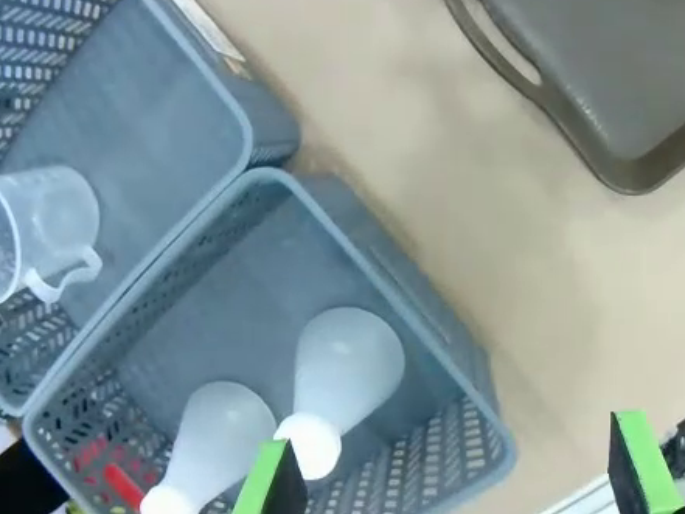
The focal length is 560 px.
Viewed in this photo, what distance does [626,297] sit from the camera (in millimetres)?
384

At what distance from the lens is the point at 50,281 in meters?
0.387

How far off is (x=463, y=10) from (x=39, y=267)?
34.6 cm

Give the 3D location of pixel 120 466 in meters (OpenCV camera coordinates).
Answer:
(-0.193, 0.175, 0.434)

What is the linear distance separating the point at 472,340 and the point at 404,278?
9.4cm

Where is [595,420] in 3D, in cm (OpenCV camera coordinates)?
(20.3, 13.2, 41.1)

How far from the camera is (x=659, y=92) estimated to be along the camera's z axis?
34.1 cm

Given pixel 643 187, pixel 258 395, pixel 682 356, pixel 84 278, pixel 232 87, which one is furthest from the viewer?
pixel 258 395

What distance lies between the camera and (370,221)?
0.395m

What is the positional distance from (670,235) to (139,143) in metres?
0.419

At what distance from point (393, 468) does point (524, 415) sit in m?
0.114

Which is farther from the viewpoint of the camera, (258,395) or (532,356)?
(258,395)

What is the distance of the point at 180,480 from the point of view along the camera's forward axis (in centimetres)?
35.5

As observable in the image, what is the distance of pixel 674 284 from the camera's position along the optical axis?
1.224 ft

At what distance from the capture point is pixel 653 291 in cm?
37.8

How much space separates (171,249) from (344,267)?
0.487 feet

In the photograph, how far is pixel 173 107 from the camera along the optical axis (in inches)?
16.61

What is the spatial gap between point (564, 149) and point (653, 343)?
167 millimetres

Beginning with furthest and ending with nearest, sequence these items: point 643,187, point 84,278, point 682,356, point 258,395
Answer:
point 258,395, point 84,278, point 682,356, point 643,187

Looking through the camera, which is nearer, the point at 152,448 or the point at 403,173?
the point at 403,173

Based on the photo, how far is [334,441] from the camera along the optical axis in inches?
12.08

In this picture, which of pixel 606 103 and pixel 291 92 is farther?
pixel 291 92

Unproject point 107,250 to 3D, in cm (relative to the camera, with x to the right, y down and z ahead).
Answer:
(-20.4, -0.7, 46.1)
